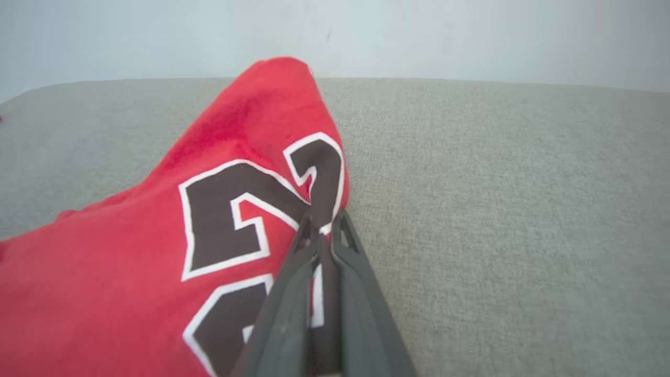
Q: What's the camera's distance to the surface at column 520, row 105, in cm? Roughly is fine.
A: 23cm
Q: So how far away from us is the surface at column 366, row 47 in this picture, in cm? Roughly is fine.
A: 41cm
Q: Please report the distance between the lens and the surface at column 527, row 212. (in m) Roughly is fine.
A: 0.15m
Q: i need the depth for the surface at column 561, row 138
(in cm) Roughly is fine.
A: 19cm
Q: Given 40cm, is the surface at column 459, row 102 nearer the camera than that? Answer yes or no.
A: yes
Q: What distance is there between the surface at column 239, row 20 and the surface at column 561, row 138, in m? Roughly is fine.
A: 0.48m
